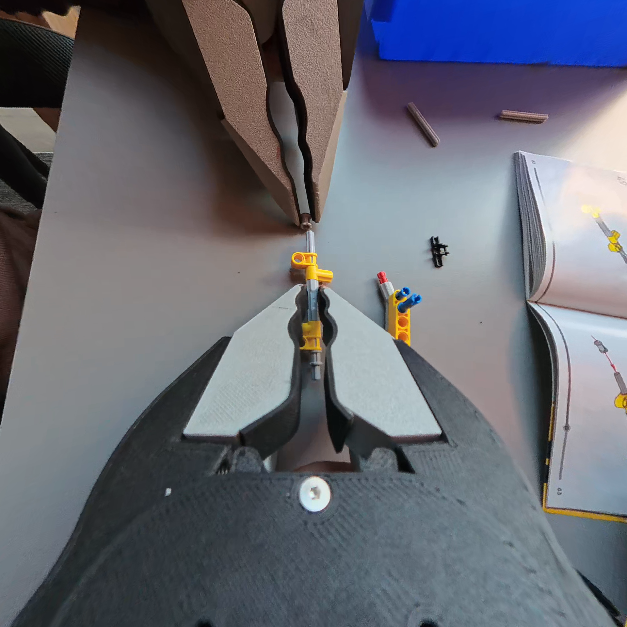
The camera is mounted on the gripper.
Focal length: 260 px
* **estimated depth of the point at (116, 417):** 0.131 m
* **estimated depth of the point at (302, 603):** 0.038 m
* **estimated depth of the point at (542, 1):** 0.183 m
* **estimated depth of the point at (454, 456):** 0.060 m
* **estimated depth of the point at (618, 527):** 0.141 m
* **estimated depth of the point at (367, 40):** 0.217 m
